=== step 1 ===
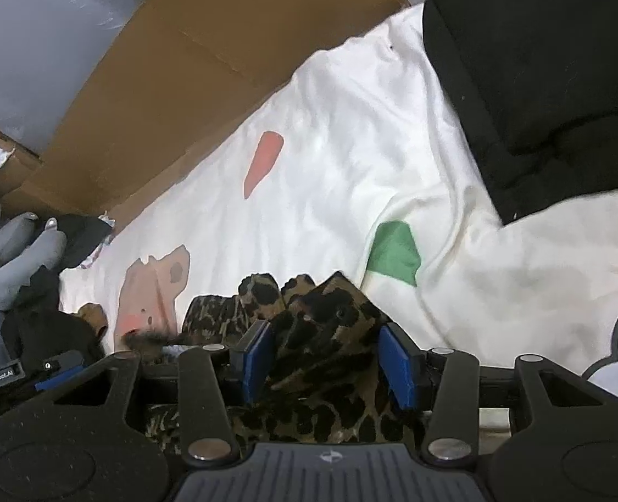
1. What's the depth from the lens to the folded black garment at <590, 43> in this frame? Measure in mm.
169 millimetres
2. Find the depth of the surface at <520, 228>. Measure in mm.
210 millimetres
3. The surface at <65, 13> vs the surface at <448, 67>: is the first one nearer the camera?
No
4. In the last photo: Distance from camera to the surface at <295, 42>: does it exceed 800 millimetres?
No
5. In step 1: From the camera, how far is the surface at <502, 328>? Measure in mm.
196 millimetres
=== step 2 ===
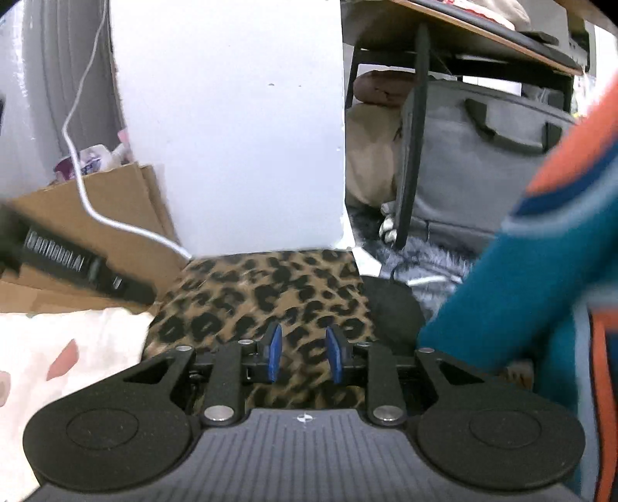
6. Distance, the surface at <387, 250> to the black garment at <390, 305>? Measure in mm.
220 millimetres
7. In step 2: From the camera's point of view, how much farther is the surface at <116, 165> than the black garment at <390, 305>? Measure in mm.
41 millimetres
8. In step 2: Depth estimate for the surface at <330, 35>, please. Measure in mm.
196 millimetres
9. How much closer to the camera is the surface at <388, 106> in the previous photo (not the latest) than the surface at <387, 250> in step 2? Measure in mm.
147 millimetres
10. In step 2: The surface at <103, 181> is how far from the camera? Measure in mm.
255 millimetres
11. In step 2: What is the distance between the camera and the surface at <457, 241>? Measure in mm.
437 millimetres
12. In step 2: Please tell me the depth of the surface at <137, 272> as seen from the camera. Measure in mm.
340 millimetres
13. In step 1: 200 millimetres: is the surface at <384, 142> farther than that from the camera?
Yes
